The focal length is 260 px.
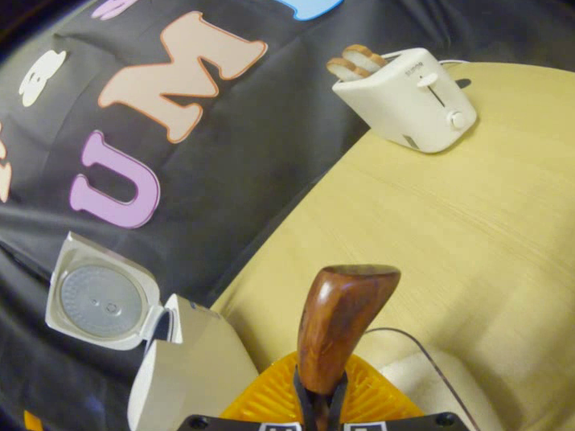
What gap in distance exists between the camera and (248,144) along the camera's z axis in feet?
2.06

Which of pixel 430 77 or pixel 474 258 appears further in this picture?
pixel 430 77

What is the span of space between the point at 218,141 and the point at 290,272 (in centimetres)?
40.5

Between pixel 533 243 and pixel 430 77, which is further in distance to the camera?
pixel 430 77

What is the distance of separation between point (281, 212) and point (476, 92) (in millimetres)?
607

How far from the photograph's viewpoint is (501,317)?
156 mm

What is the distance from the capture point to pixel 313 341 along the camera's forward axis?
0.273 feet

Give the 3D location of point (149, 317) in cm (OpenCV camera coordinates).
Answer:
(-29.2, 22.0, 43.5)

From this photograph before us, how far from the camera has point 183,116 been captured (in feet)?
1.84

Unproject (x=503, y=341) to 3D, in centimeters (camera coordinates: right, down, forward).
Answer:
(18.6, 11.9, 13.9)

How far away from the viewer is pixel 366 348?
25.1cm

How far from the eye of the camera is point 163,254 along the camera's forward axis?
714mm

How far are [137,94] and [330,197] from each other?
57.4 centimetres

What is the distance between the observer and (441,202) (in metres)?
0.30

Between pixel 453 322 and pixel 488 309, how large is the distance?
0.130ft

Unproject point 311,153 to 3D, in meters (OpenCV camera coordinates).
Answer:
(0.060, -0.189, 0.667)

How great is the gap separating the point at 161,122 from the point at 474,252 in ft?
2.27

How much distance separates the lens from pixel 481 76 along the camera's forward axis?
14.50 inches

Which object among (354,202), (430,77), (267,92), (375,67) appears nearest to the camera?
(430,77)

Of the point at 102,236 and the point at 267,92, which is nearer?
the point at 267,92

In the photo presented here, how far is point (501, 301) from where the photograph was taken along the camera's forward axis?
165 mm

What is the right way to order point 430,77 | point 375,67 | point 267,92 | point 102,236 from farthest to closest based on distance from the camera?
point 102,236
point 267,92
point 375,67
point 430,77

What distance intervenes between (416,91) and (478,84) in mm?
287
